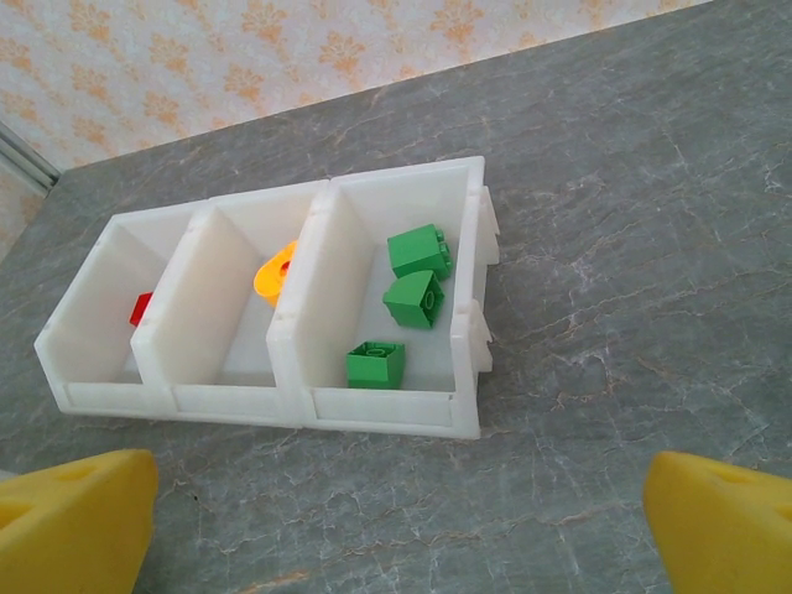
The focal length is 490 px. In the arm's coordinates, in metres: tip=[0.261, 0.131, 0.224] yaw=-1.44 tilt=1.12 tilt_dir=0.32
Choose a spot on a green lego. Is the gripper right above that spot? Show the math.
Green lego: pixel (416, 250)
Going straight down, the gripper lands at: (548, 582)
Gap right in the picture ≈ -0.054 m
Gap up in the picture ≈ 0.214 m
Picture right, in the arm's axes = (cos(yaw), sin(yaw)) = (cos(-1.44), sin(-1.44)) = (0.130, -0.991)
Picture up, in the arm's axes = (-sin(yaw), cos(yaw)) = (0.991, 0.130)
Move = gap right * picture right + gap up * picture up = -0.054 * (0.130, -0.991) + 0.214 * (0.991, 0.130) = (0.205, 0.081) m
Goal = tip + move = (0.261, 0.131) + (0.205, 0.081) = (0.466, 0.212) m
Length of the move = sqrt(0.205^2 + 0.081^2) = 0.220 m
Lined up (within 0.02 m)? 0.220 >= 0.02, so no
